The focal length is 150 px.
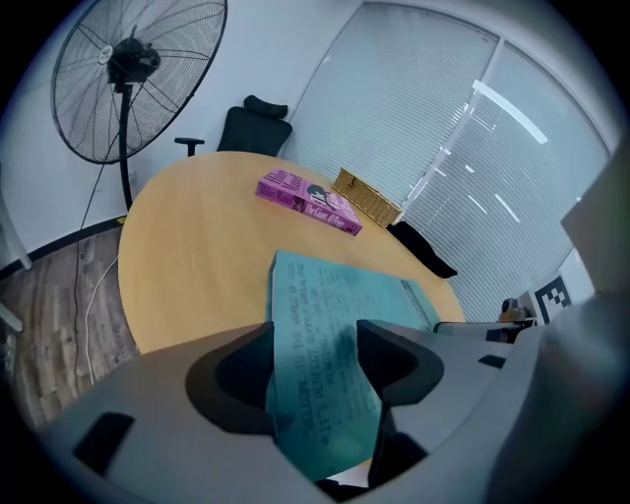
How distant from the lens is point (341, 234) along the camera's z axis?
12.09 inches

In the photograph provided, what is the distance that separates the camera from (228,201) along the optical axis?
0.21 meters

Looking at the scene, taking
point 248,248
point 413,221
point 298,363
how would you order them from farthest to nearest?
1. point 413,221
2. point 248,248
3. point 298,363

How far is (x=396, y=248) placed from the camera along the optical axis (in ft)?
1.40

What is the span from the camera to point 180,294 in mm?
93

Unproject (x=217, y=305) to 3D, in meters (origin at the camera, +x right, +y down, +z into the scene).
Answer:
(-0.081, 0.044, 0.104)

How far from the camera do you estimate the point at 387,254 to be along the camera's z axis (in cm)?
35.4

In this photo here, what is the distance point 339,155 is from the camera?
0.86 metres

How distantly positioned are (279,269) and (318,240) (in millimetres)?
146

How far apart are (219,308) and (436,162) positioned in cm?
100.6

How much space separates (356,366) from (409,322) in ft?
0.24

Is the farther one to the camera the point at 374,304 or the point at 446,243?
the point at 446,243

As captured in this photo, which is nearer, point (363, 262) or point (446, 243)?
point (363, 262)

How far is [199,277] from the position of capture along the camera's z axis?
0.11m

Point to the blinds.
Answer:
(473, 148)

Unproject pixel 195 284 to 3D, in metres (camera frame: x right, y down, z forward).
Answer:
(-0.104, 0.029, 0.105)

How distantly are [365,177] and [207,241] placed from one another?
2.992ft

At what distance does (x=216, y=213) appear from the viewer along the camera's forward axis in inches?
7.13
